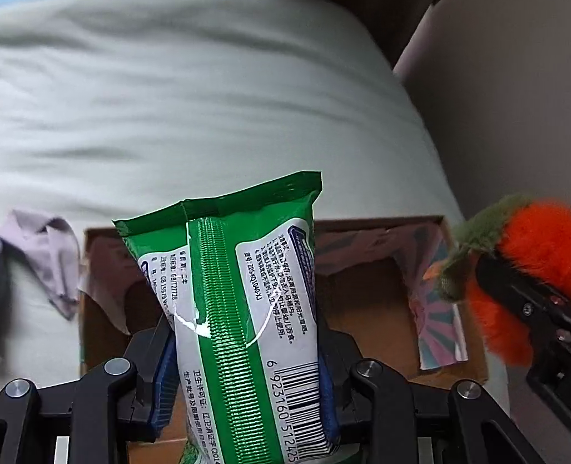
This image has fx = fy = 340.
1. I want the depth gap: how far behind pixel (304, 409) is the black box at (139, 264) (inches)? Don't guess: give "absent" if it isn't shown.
absent
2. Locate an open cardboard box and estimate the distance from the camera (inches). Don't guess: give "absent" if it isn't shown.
(378, 305), 14 in
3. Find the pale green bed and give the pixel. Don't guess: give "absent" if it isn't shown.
(161, 99)
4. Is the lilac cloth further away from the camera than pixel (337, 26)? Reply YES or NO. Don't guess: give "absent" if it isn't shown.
NO
